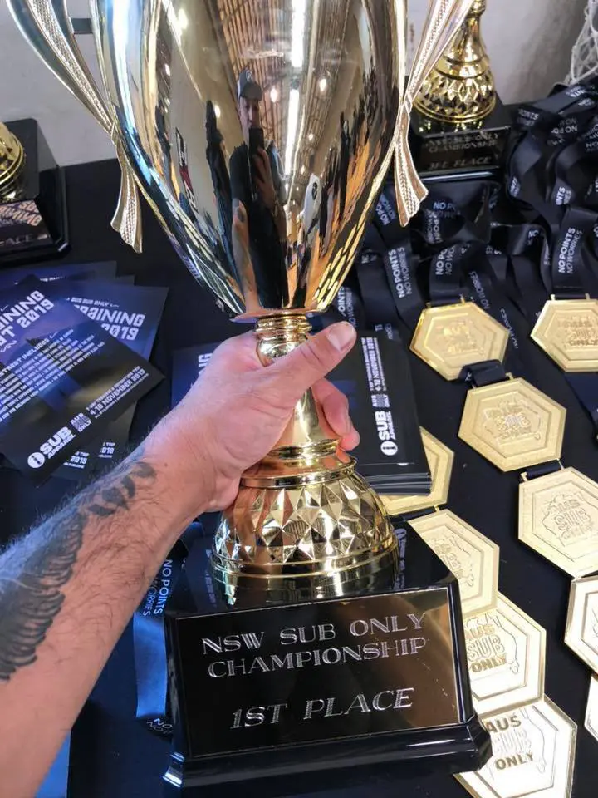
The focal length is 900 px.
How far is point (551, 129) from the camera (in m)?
0.805
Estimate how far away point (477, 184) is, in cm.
78.8
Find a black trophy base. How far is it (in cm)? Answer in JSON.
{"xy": [319, 686], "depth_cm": 50.0}
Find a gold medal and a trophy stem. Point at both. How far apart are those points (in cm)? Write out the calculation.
Gold medal: at (504, 657), depth ~ 59.5 cm
Trophy stem: at (301, 509), depth ~ 51.2 cm
Gap in the image plane ~ 17.3 cm
Depth gap = 59.5 - 51.2 = 8.3 cm
Distance = sqrt(gap in the image plane**2 + depth gap**2) = sqrt(17.3**2 + 8.3**2) = 19.2 cm
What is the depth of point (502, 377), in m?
0.729
